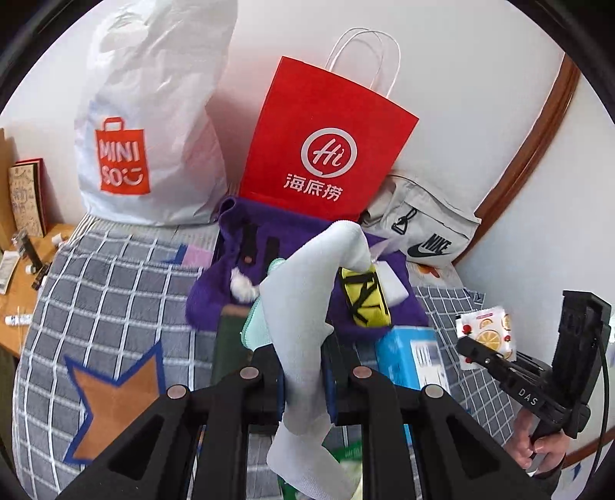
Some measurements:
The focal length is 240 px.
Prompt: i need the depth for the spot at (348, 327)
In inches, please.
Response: Its depth is about 11.4 in.

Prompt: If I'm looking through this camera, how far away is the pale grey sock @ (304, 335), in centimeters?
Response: Approximately 9.5 cm.

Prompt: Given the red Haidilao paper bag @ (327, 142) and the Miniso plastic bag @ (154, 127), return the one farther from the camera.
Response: Farther: the red Haidilao paper bag

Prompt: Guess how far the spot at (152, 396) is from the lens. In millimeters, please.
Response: The depth is 178 mm.

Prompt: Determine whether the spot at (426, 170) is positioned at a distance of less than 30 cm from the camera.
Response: no

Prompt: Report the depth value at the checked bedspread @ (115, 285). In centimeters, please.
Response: The checked bedspread @ (115, 285) sits about 23.0 cm away.

